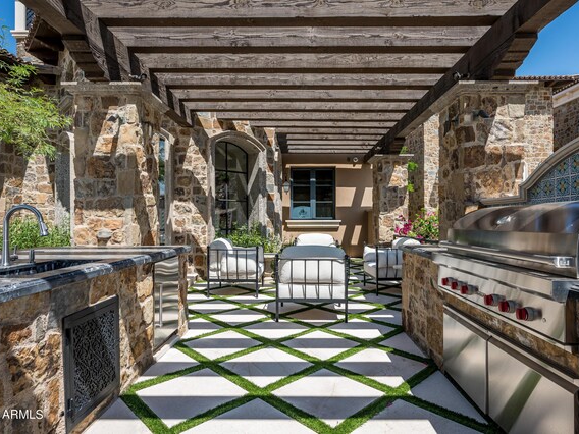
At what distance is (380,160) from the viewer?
7.19 metres

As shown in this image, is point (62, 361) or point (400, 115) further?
point (400, 115)

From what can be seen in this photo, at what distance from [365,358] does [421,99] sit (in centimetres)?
320

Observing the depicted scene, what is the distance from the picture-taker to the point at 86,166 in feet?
10.7

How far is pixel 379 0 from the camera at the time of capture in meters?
2.55

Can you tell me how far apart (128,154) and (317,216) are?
6.78 metres

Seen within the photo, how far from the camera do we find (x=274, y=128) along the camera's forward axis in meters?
6.46

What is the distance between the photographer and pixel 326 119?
5308mm

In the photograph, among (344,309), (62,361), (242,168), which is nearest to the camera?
(62,361)

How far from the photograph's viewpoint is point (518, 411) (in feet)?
4.93

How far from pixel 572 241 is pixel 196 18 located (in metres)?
2.81

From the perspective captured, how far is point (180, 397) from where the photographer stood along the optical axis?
2150mm

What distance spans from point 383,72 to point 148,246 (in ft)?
9.56

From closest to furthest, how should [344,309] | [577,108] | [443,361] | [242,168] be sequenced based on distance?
[443,361] → [344,309] → [242,168] → [577,108]

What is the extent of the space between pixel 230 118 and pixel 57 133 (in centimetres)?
370

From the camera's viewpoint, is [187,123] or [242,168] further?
[242,168]

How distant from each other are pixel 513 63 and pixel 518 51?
15 cm

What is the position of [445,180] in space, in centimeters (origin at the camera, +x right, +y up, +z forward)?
(160, 37, 341)

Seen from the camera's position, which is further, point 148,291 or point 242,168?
point 242,168

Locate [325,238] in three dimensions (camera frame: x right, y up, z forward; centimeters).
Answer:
(65, -39, 603)

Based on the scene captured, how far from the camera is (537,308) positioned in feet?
4.47

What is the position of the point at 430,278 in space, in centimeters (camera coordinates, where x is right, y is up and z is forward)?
(112, -49, 265)

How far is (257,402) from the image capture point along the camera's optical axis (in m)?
2.09
